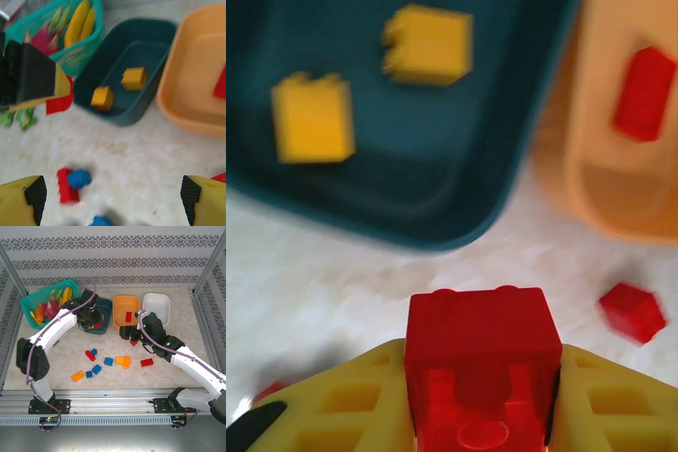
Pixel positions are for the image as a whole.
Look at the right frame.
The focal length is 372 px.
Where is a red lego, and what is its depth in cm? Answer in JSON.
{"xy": [482, 362], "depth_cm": 7.1}
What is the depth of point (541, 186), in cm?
26.8
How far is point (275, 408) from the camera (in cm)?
6.1
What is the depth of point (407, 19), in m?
0.202
